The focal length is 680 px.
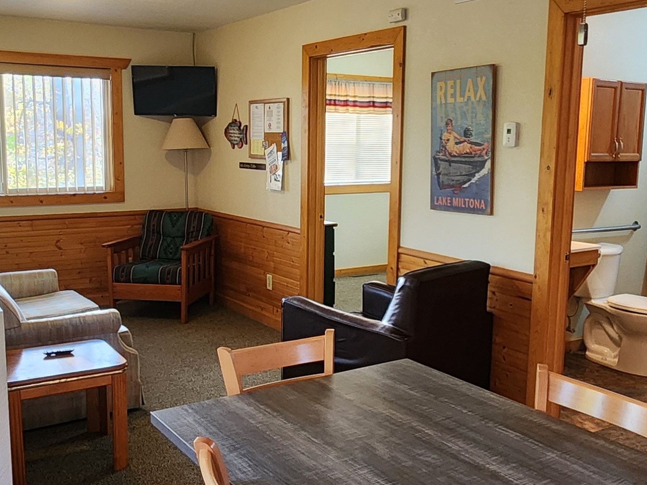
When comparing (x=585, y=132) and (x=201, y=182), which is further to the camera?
(x=201, y=182)

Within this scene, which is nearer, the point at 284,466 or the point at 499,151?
the point at 284,466

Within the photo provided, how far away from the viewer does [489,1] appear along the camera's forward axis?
11.5 feet

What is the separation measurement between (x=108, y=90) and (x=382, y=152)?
2905 mm

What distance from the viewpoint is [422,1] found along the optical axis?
392cm

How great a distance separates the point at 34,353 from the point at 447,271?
1.98m

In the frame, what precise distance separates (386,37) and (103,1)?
2.16 m

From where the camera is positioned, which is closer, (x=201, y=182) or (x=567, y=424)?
(x=567, y=424)

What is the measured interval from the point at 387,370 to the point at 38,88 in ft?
15.8

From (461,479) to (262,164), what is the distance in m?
4.40

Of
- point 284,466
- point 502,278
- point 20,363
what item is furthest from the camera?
point 502,278

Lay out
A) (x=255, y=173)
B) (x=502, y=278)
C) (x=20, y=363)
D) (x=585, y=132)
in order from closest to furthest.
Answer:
1. (x=20, y=363)
2. (x=502, y=278)
3. (x=585, y=132)
4. (x=255, y=173)

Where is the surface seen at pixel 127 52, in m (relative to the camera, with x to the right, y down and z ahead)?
(-1.75, -1.70, 6.08)

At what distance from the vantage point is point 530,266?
134 inches

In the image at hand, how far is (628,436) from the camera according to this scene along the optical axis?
3.53 m

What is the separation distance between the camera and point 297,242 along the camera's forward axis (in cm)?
515

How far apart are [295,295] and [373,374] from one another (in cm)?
302

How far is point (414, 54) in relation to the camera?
401 cm

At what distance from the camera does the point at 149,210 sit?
251 inches

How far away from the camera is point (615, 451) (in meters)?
1.56

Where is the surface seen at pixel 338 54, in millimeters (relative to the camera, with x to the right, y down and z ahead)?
(102, -1298, 4702)

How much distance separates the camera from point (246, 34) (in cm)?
569

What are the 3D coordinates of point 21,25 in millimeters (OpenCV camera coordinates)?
(-2481, -1787, 5577)
